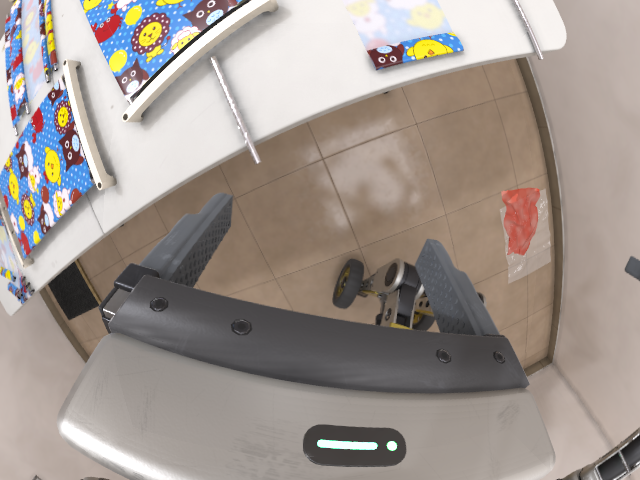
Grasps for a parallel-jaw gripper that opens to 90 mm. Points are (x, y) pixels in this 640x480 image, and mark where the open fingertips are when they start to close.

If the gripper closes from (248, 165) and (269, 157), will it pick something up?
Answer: No

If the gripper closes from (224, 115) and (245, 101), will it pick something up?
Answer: Yes

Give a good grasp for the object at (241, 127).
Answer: [[223, 112], [244, 101]]

